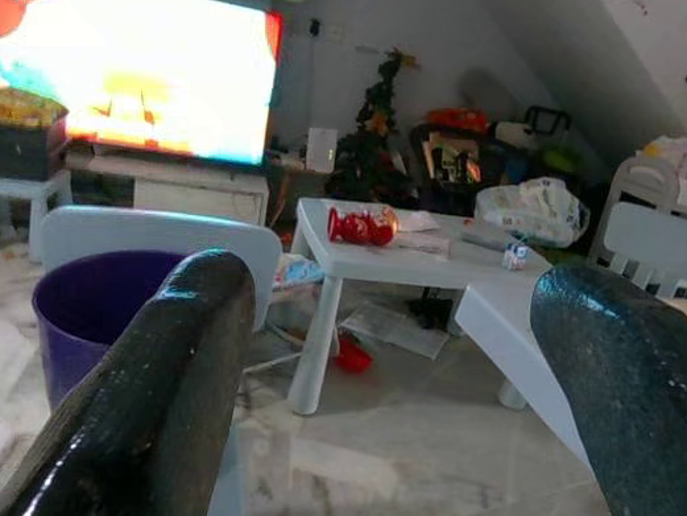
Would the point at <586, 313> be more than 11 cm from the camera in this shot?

No

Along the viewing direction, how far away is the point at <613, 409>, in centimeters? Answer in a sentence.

In camera coordinates, the point at <613, 409> has a depth of 7.6 cm.

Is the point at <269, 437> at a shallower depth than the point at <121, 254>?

No

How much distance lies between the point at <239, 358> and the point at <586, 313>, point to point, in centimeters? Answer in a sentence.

The real-world distance between the point at <239, 358> and the point at <586, 313> is approximately 5.9 cm.

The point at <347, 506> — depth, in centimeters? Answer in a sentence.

Relative to the camera, the point at <347, 506> sits at a depth of 118.9 cm.

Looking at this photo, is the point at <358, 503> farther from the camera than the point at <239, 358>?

Yes

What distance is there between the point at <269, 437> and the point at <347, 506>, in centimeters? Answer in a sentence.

The vector from the point at <269, 437> to the point at <347, 506> has a length of 26.3 cm.

